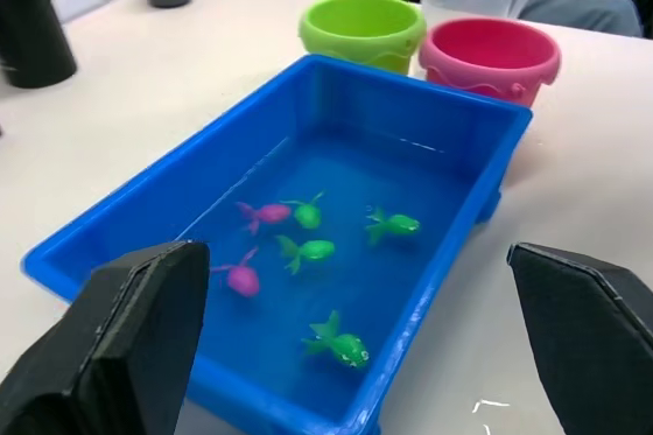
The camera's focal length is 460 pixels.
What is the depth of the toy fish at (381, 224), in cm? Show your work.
True size ≈ 3.2 cm
Opposite edges: (366, 228), (410, 217)
Size in pixels = √((410 − 366)² + (228 − 217)²) = 45 px
Distance = focal length × true size ÷ size in pixels = 460 × 3.2 ÷ 45 = 32.7 cm
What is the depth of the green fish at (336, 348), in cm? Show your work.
True size ≈ 3.1 cm
Opposite edges: (316, 324), (351, 366)
Size in pixels = √((351 − 316)² + (366 − 324)²) = 55 px
Distance = focal length × true size ÷ size in pixels = 460 × 3.1 ÷ 55 = 25.9 cm
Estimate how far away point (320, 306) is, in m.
0.270
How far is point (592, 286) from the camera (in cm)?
7.2
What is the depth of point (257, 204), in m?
0.332
